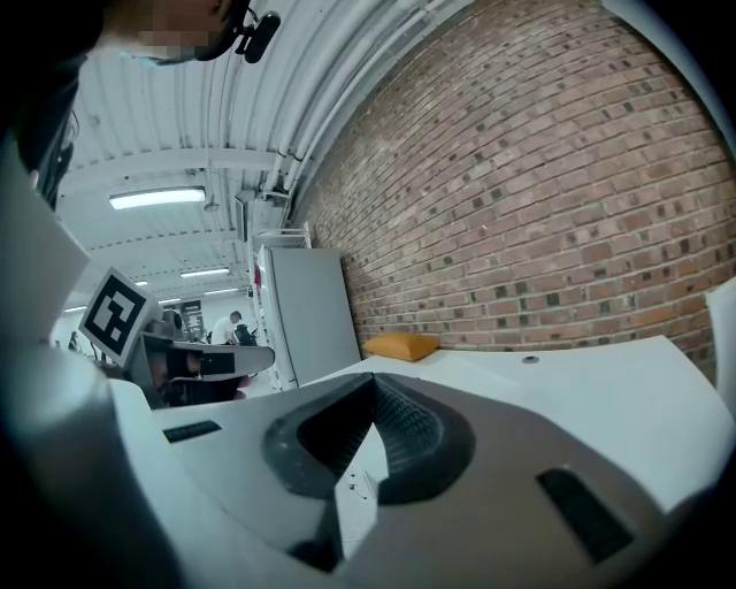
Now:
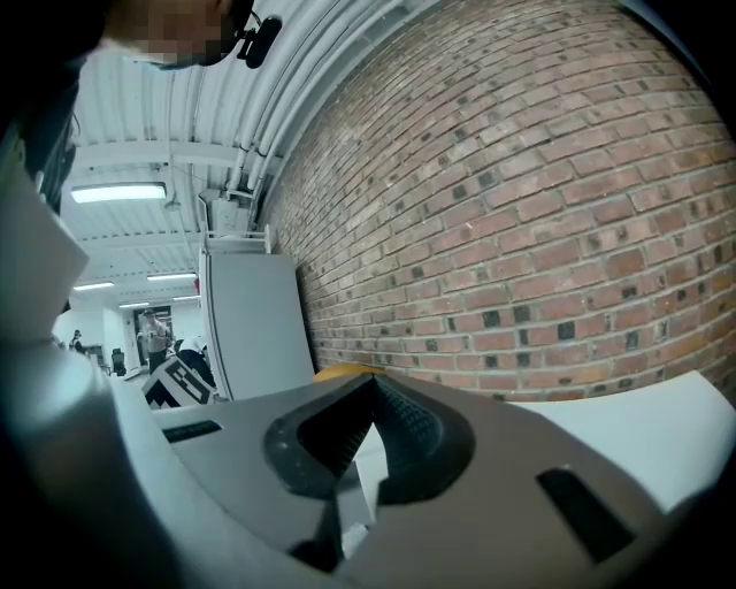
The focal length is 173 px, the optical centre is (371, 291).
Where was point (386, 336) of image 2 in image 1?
[423, 309]
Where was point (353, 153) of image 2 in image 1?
[391, 164]
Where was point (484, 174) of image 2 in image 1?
[495, 190]
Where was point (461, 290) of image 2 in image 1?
[479, 272]
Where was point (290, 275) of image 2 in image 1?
[336, 265]
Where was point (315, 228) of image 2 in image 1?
[357, 225]
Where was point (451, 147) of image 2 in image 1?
[471, 168]
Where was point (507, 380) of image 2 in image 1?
[514, 336]
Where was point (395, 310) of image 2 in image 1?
[430, 289]
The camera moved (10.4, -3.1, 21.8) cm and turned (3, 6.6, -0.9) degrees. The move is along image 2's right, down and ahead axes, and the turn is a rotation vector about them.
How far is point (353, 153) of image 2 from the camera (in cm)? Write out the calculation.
Match in image 1: (391, 164)
Lens distortion: too large to triangulate
Depth by eye ≈ 68.5 cm
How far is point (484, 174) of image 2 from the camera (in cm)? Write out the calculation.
Match in image 1: (495, 190)
Lens distortion: too large to triangulate
Depth by eye ≈ 35.5 cm
